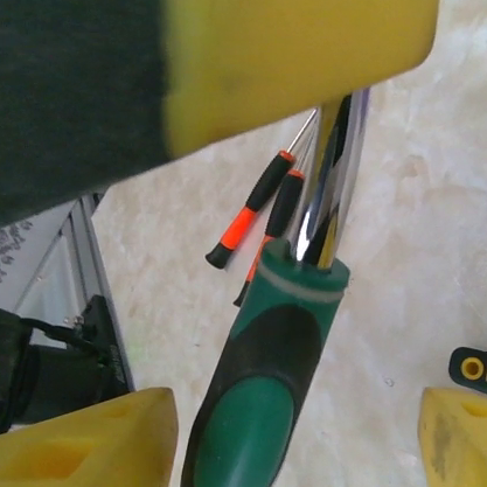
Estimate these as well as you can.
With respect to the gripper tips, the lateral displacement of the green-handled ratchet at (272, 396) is 0.5 cm to the left.
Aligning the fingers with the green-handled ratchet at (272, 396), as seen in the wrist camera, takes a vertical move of 1.5 cm up.
